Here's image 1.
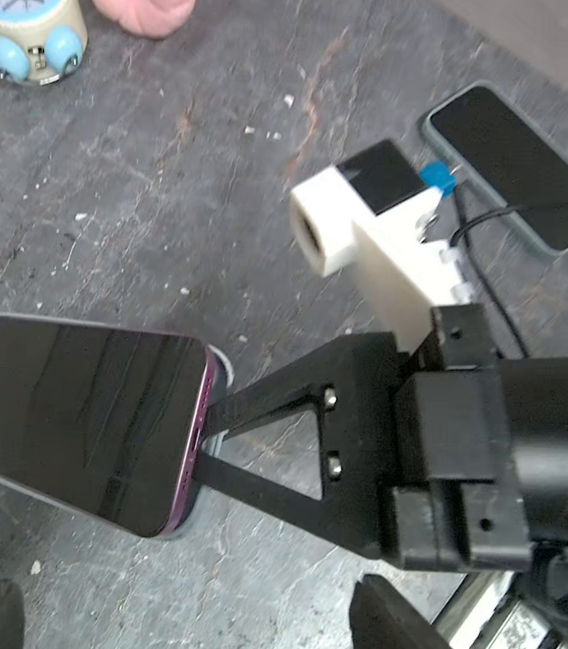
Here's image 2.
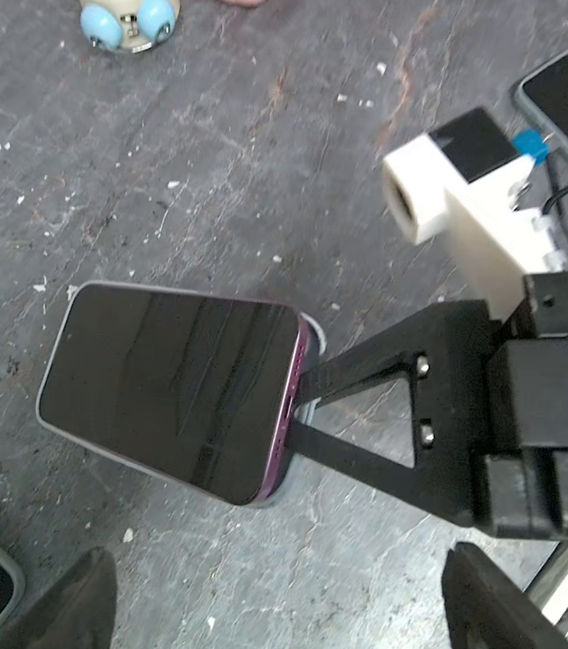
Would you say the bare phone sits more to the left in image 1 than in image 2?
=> yes
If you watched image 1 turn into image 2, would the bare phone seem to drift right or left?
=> right
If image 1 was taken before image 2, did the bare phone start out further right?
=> no
